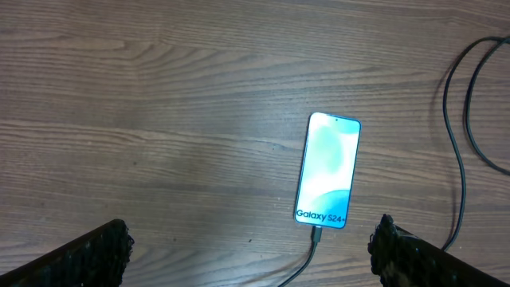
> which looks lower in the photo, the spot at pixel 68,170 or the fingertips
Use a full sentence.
In the photo, the fingertips appear lower than the spot at pixel 68,170.
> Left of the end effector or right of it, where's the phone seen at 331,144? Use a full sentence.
Relative to my fingers, the phone seen at 331,144 is on my right.
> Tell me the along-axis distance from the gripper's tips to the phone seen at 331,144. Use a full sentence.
Along the gripper's pointing direction, the phone seen at 331,144 lies ahead of the fingertips by 0.261 metres.
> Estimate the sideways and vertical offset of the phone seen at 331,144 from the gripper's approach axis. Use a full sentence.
The in-plane displacement from the gripper axis to the phone seen at 331,144 amounts to 0.109 metres right and 0.092 metres down.
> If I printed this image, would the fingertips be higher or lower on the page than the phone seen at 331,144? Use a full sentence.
The fingertips are lower in the image.
